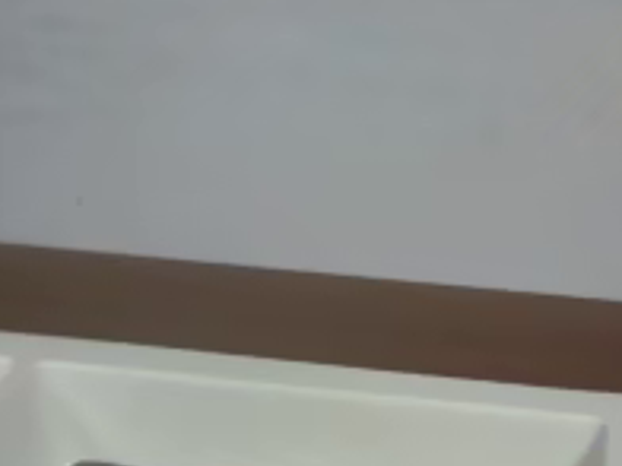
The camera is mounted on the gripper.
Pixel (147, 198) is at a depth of 687 mm.
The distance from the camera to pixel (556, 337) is 565 mm.
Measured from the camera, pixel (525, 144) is 599 mm away.
